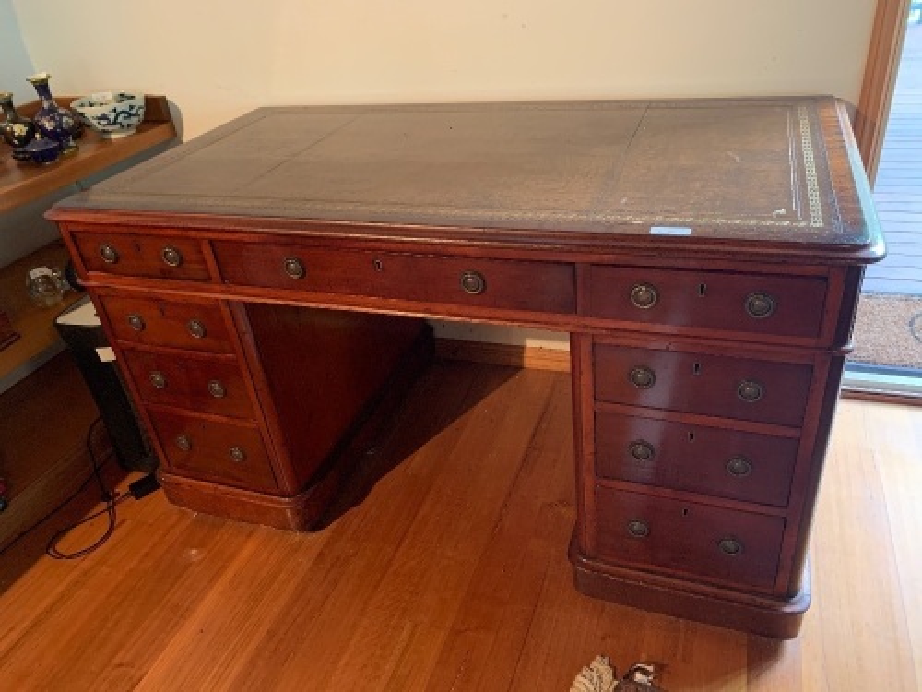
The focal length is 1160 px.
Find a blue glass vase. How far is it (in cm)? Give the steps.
Position in the image: (54, 117)
Opposite edges: (34, 74), (72, 152)
Size in the image = sqrt((72 - 34)**2 + (152 - 74)**2) = 87 px
True size ~ 20.2 cm
Depth = focal length * true size / size in the image = 1160 * 20.2 / 87 = 269.3 cm
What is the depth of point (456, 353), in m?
3.188
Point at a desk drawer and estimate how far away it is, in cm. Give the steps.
Position in the image: (401, 275)
Opposite edges: (216, 257), (574, 290)
Size in the image = sqrt((574 - 216)**2 + (290 - 257)**2) = 360 px
True size ~ 65.8 cm
Depth = focal length * true size / size in the image = 1160 * 65.8 / 360 = 212.0 cm
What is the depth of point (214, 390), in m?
2.483
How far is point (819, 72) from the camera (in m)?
2.445
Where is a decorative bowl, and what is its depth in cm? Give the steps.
Position in the image: (111, 111)
Opposite edges: (70, 107), (142, 113)
Size in the image = sqrt((142 - 70)**2 + (113 - 107)**2) = 72 px
True size ~ 17.5 cm
Depth = focal length * true size / size in the image = 1160 * 17.5 / 72 = 281.9 cm
